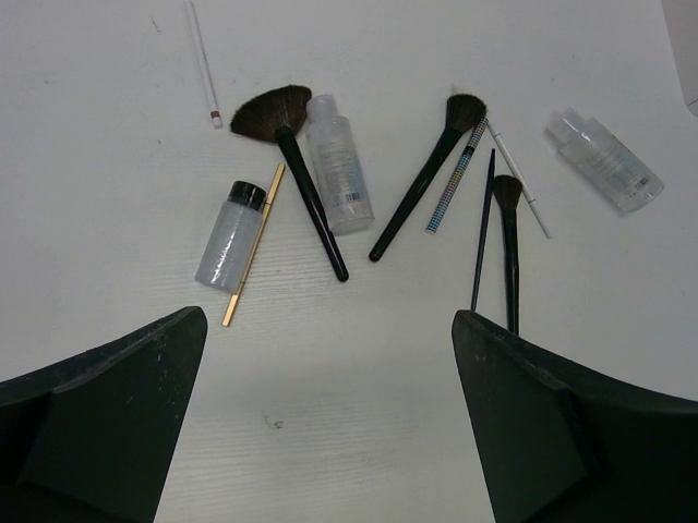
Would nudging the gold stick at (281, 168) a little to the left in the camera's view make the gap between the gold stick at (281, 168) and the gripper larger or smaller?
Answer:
Larger.
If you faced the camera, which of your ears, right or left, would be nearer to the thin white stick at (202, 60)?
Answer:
Right.
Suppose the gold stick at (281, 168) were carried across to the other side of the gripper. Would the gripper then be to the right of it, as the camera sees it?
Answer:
No.
